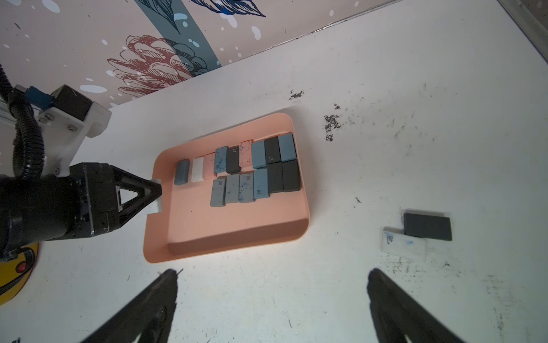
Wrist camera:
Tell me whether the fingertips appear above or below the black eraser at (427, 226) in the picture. below
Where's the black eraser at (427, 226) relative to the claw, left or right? right
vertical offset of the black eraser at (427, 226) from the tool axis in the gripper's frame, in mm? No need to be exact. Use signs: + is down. 71
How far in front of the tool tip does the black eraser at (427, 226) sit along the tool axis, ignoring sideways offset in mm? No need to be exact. 116
